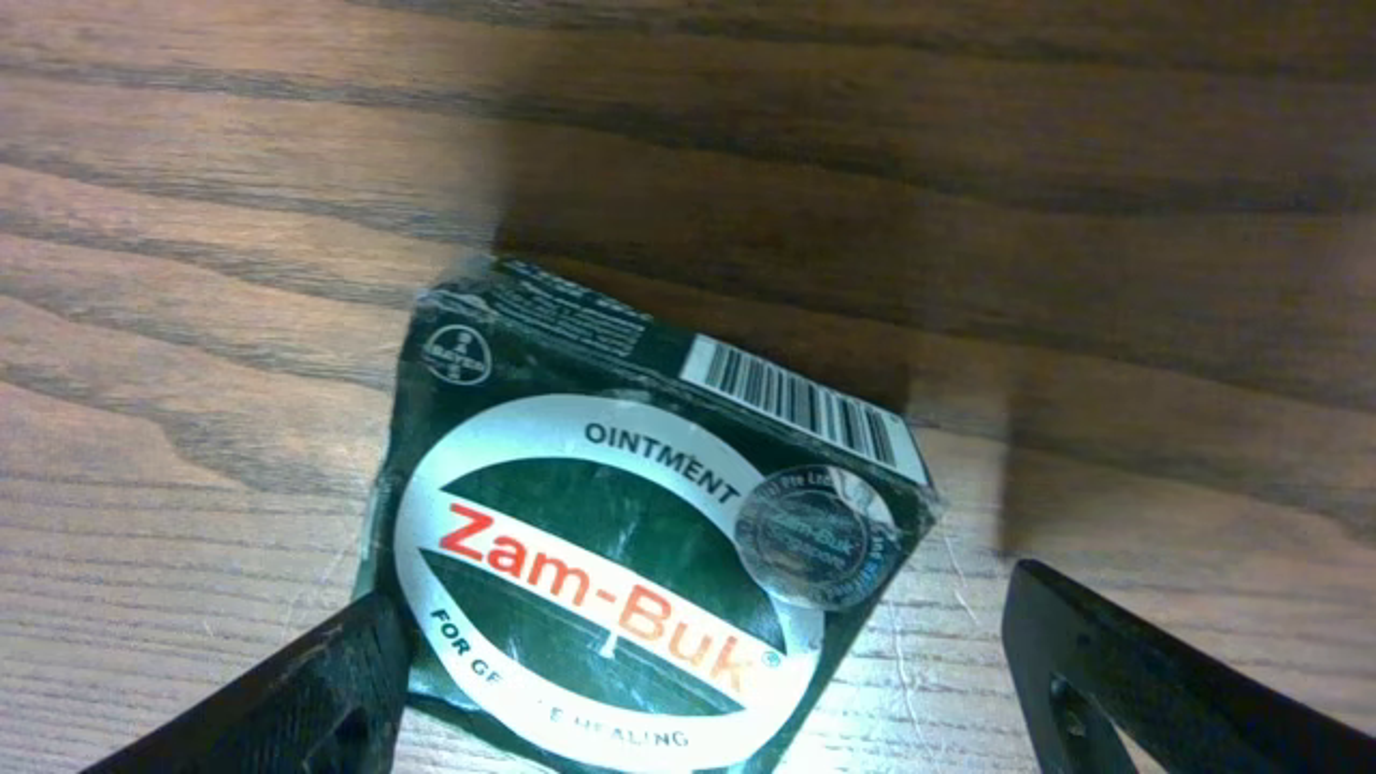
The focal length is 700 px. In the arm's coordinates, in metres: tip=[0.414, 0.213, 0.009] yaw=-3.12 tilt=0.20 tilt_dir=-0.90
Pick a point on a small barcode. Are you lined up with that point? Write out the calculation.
Small barcode: pixel (863, 428)
Going straight down, the gripper lands at: (680, 640)
Gap right in the picture ≈ 0.023 m
Gap up in the picture ≈ 0.030 m
Picture right, in the arm's axes = (cos(yaw), sin(yaw)) = (cos(-3.12), sin(-3.12)) = (-1.000, -0.022)
Picture up, in the arm's axes = (-sin(yaw), cos(yaw)) = (0.022, -1.000)
Move = gap right × picture right + gap up × picture up = 0.023 × (-1.000, -0.022) + 0.030 × (0.022, -1.000) = (-0.022, -0.031) m
Goal = tip + move = (0.414, 0.213) + (-0.022, -0.031) = (0.392, 0.182) m
Distance to move = √((-0.022)² + (-0.031)²) = 0.038 m
Lined up (within 0.02 m)? 0.038 ≥ 0.02, so no
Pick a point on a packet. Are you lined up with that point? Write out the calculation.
Packet: pixel (652, 506)
Going straight down, the gripper lands at: (680, 640)
Gap right in the picture ≈ -0.002 m
Gap up in the picture ≈ 0.024 m
Picture right, in the arm's axes = (cos(yaw), sin(yaw)) = (cos(-3.12), sin(-3.12)) = (-1.000, -0.022)
Picture up, in the arm's axes = (-sin(yaw), cos(yaw)) = (0.022, -1.000)
Move = gap right × picture right + gap up × picture up = -0.002 × (-1.000, -0.022) + 0.024 × (0.022, -1.000) = (0.003, -0.024) m
Goal = tip + move = (0.414, 0.213) + (0.003, -0.024) = (0.417, 0.189) m
Distance to move = √(0.003² + (-0.024)²) = 0.024 m
Lined up (within 0.02 m)? 0.024 ≥ 0.02, so no
